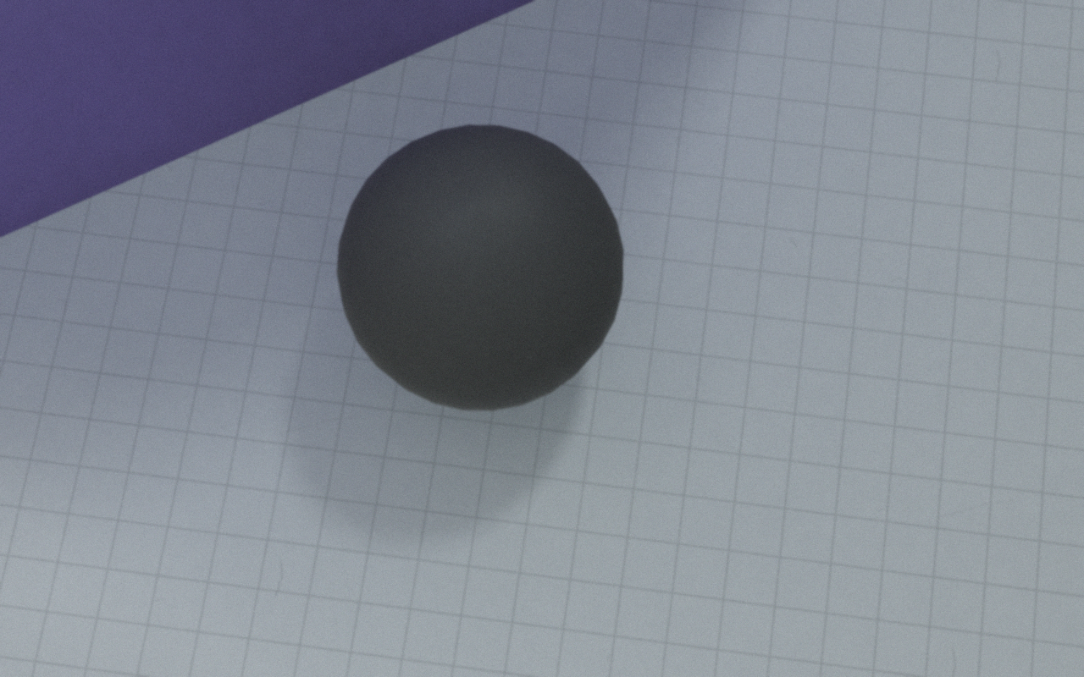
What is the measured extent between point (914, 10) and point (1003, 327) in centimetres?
9.0

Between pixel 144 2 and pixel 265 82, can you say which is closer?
pixel 144 2

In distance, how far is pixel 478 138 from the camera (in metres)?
0.512

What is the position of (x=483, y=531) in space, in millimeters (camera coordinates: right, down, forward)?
(-14, 46, 540)

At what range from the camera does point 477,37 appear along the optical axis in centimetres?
58.9

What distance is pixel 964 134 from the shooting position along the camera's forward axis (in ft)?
1.894

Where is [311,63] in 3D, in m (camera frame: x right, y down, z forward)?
(-0.058, -0.069, 0.567)

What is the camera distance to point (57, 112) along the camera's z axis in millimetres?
531

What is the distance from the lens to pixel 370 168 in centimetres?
57.6

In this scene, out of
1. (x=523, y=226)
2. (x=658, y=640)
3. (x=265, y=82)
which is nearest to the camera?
(x=523, y=226)

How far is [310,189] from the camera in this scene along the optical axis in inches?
22.59

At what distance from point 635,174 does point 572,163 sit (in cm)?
5.8

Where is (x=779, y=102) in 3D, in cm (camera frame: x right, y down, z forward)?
(6.1, -6.0, 58.1)

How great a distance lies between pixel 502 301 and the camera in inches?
19.58

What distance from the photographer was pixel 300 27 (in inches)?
21.62

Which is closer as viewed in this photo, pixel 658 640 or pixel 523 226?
pixel 523 226

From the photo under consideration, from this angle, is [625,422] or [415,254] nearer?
[415,254]

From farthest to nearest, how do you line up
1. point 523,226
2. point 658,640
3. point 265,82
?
point 265,82
point 658,640
point 523,226

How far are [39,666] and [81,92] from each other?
0.440ft

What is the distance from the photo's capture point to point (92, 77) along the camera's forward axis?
525 millimetres

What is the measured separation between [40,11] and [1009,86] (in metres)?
0.245

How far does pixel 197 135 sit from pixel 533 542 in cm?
13.4

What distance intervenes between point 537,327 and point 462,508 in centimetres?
6.2
